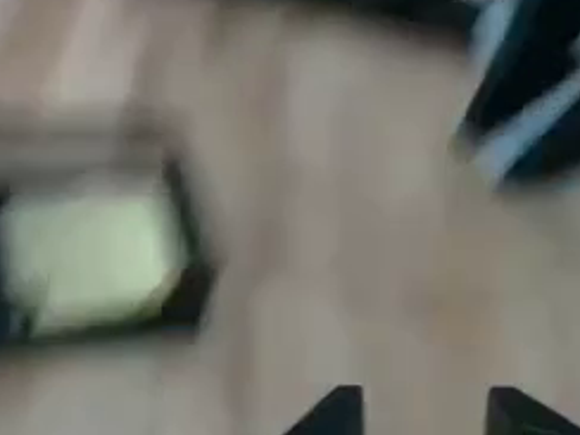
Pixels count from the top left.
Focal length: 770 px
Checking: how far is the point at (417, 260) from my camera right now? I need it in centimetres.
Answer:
44.2
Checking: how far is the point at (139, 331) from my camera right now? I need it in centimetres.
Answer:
36.5
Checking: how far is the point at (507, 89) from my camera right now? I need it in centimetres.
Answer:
32.7
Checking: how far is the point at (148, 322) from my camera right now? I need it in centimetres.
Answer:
36.9
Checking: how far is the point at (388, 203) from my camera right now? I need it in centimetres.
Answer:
46.5
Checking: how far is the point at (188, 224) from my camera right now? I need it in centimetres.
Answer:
41.4
